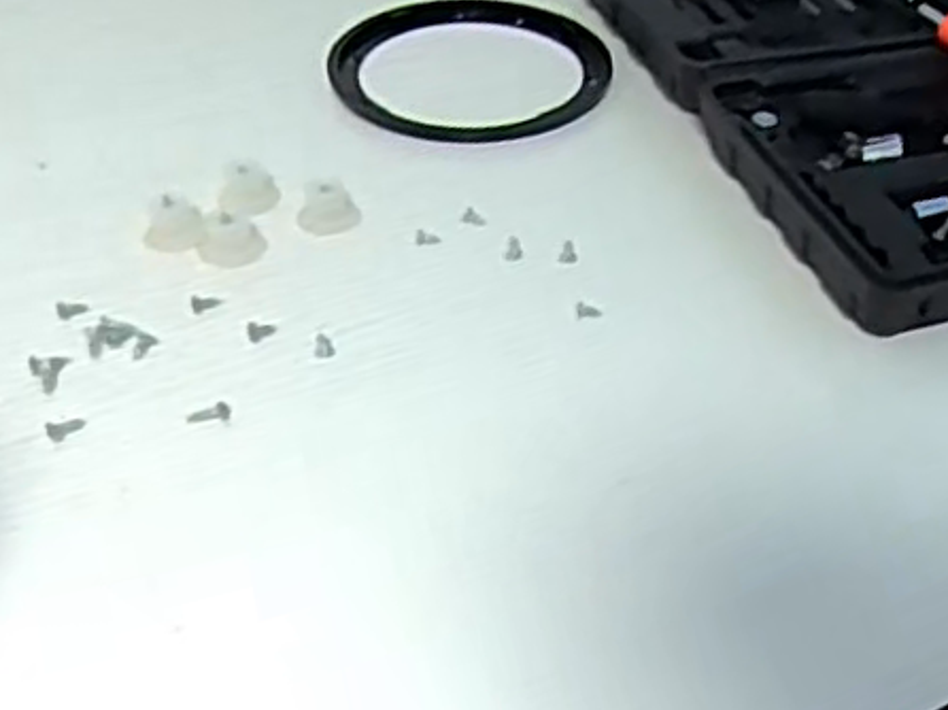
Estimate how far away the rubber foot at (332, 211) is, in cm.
52.1
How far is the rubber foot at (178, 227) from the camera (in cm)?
50.5
